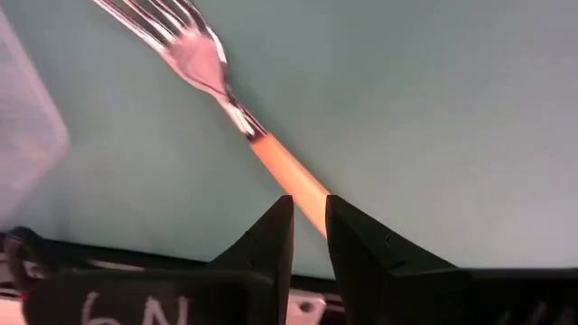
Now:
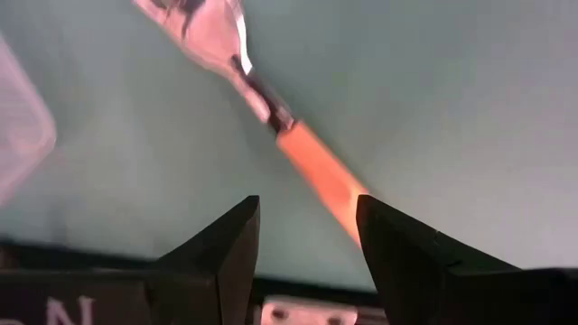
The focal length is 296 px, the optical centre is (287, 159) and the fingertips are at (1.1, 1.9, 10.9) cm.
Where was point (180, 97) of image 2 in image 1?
[173, 113]
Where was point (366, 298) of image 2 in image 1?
[330, 286]
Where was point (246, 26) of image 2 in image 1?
[227, 61]
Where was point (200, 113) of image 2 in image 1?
[190, 125]
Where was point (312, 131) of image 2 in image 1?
[280, 141]
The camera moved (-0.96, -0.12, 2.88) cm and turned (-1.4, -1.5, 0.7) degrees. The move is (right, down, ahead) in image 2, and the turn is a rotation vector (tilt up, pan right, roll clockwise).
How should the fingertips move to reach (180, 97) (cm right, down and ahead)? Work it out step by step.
In image 1: (173, 113)
Lens distortion: small
Without the rotation = (173, 113) rotated by (1.4, 1.5, -0.7) degrees = (181, 107)
Parallax in y = 107 - 97 = 10 px
Pixels from centre = 107 - 159 = -52 px
Depth = (focal length * move down - pixels from centre * move ahead) / parallax = (296 * (-0.12) - (-52) * 2.88) / 10 = (-35.52 - (-149.76)) / 10 = 114.24 / 10 = 11.4 cm
Right of the camera = (x - centre x) * depth / focal length = (180 - 287) * 11.4 / 296 = -4.1 cm
Down from the camera = (y - centre y) * depth / focal length = (97 - 159) * 11.4 / 296 = -2.4 cm
From the fingertips = (right, down, depth) - fingertips = (-4.1, -2.4, 11.4) - (1.1, 1.9, 10.9) = (-5.2, -4.3, 0.5) cm
Would the fingertips close on that exact spot? no
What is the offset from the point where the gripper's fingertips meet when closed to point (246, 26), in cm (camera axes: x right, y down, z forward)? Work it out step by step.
In image 1: (227, 61)
Lens distortion: small
Without the rotation = (227, 61) rotated by (1.4, 1.5, -0.7) degrees = (233, 54)
Parallax in y = 54 - 26 = 28 px
Pixels from centre = 54 - 159 = -105 px
Depth = (focal length * move down - pixels from centre * move ahead) / parallax = (296 * (-0.12) - (-105) * 2.88) / 28 = (-35.52 - (-302.4)) / 28 = 266.88 / 28 = 9.5 cm
Right of the camera = (x - centre x) * depth / focal length = (246 - 287) * 9.5 / 296 = -1.3 cm
Down from the camera = (y - centre y) * depth / focal length = (26 - 159) * 9.5 / 296 = -4.3 cm
From the fingertips = (right, down, depth) - fingertips = (-1.3, -4.3, 9.5) - (1.1, 1.9, 10.9) = (-2.4, -6.2, -1.4) cm
Would the fingertips close on that exact spot? no
